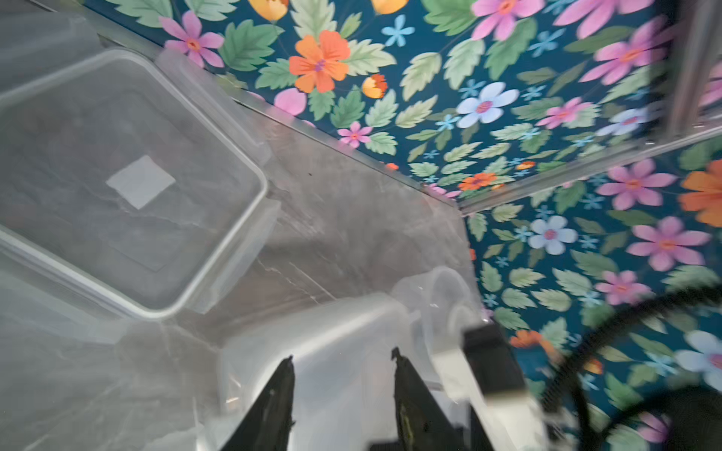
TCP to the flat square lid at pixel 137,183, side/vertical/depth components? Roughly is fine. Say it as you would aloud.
left eighteen centimetres, then up two centimetres, then forward fourteen centimetres

